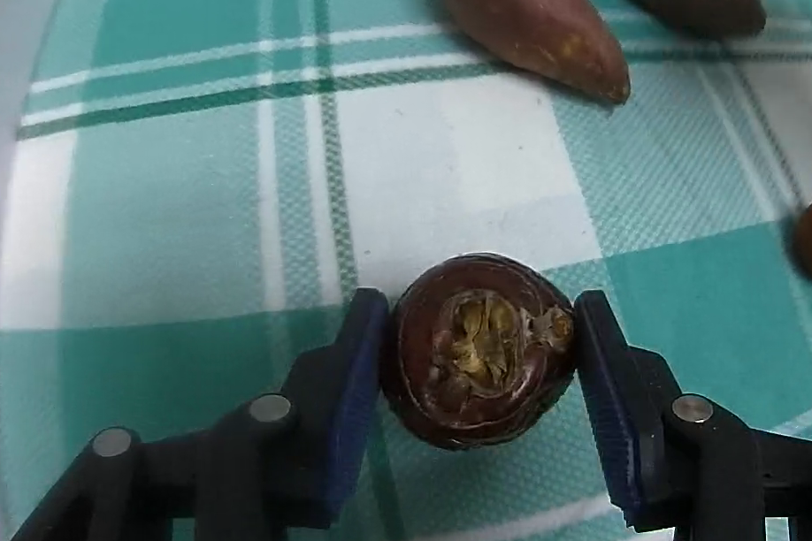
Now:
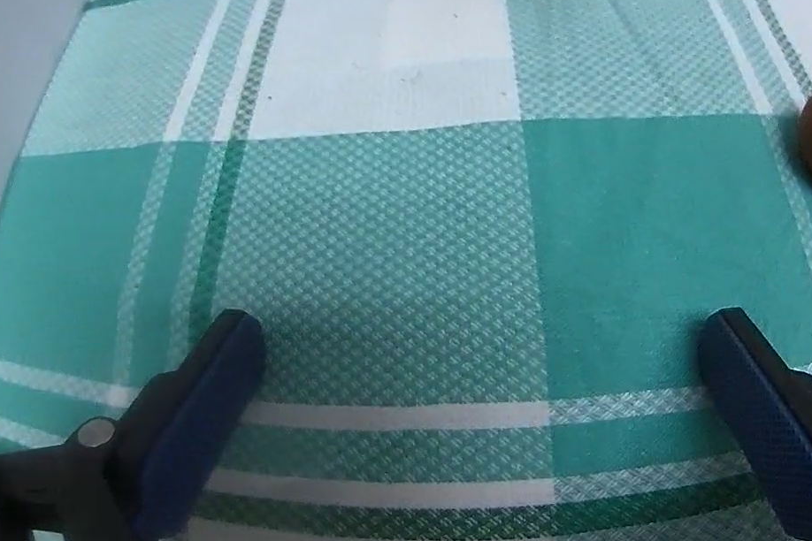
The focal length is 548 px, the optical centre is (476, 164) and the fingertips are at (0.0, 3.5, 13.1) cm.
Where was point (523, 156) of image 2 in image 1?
[612, 292]
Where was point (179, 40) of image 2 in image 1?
[229, 179]
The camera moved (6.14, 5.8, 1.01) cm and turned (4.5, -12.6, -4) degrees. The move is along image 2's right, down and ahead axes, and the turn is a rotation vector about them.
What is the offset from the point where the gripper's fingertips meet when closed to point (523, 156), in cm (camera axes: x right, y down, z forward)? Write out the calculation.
In image 1: (612, 292)
Lens distortion: small
With the camera's turn undone = (612, 292) rotated by (-4.5, 12.6, 4) degrees = (742, 366)
Disparity in x = 742 - 523 = 219 px
Pixels from centre = 742 - 476 = 266 px
Depth = (focal length · move right - pixels from centre · move ahead) / disparity = (548 · 6.14 - 266 · 1.01) / 219 = (3364.72 - 268.66) / 219 = 3096.06 / 219 = 14.1 cm
Right of the camera = (x - centre x) · depth / focal length = (523 - 476) · 14.1 / 548 = 1.2 cm
Down from the camera = (y - centre y) · depth / focal length = (156 - 164) · 14.1 / 548 = -0.2 cm
Offset = (right, down, depth) - fingertips = (1.2, -0.2, 14.1) - (0.0, 3.5, 13.1) = (1.2, -3.7, 1.0) cm
Would closing now pinch that exact spot? no
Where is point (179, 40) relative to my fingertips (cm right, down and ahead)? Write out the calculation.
In image 1: (229, 179)
Lens distortion: too large to triangulate
Estimated depth ≈ 16.9 cm
Right of the camera ≈ -10.5 cm
Down from the camera ≈ -4.4 cm
Offset = (right, down, depth) - fingertips = (-10.5, -4.4, 16.9) - (0.0, 3.5, 13.1) = (-10.5, -7.9, 3.8) cm
Would closing now pinch that exact spot? no
